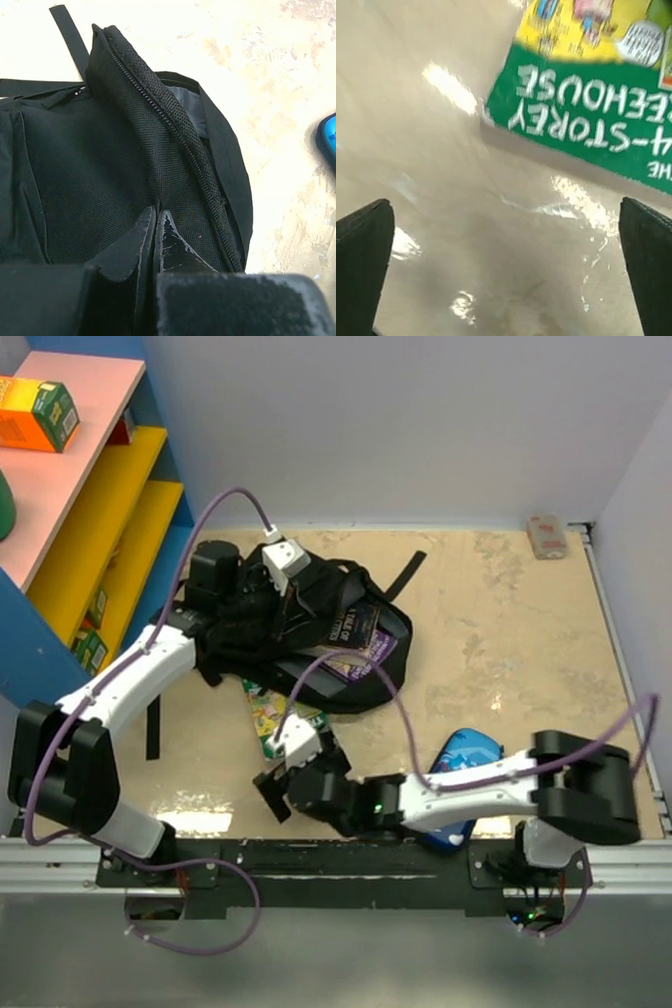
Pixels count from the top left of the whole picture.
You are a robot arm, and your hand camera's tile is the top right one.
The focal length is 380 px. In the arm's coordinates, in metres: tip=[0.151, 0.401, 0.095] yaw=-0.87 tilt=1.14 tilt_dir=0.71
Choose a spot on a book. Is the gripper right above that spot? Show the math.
Book: pixel (618, 117)
Going straight down, the gripper lands at: (511, 227)
Error right in the image ≈ 0.060 m
Error up in the image ≈ 0.058 m
Image right, in the arm's axes = (cos(yaw), sin(yaw)) = (cos(-0.87), sin(-0.87)) = (0.645, -0.764)
Image up, in the arm's axes = (-sin(yaw), cos(yaw)) = (0.764, 0.645)
Move = error right * image right + error up * image up = 0.060 * (0.645, -0.764) + 0.058 * (0.764, 0.645) = (0.083, -0.008) m
Target = tip + move = (0.151, 0.401) + (0.083, -0.008) = (0.234, 0.393) m
Length of the move = sqrt(0.083^2 + (-0.008)^2) = 0.083 m
Lined up (within 0.02 m)? 0.083 >= 0.02, so no
